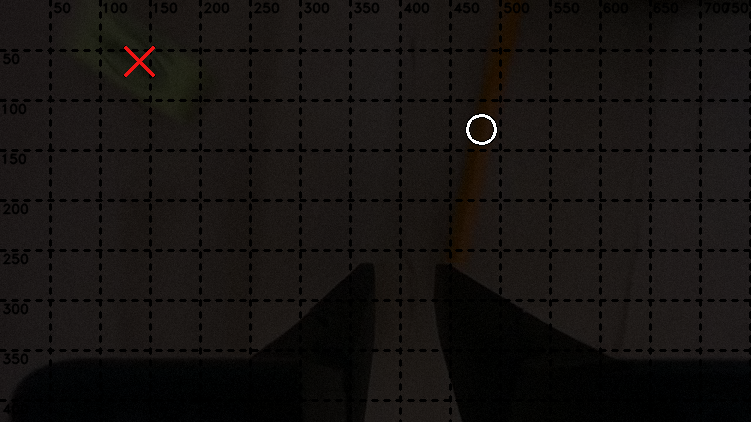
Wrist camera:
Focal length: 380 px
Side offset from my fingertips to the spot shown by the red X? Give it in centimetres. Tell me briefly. Best guess: 9.0 centimeters to the left.
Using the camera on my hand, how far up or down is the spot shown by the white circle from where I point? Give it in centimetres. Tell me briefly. Approximately 3.7 centimeters up.
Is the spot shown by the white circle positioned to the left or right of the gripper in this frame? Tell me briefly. Should be right.
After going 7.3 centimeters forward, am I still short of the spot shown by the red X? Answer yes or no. No.
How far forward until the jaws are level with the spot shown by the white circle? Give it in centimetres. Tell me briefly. 3.5 centimeters along the approach axis.
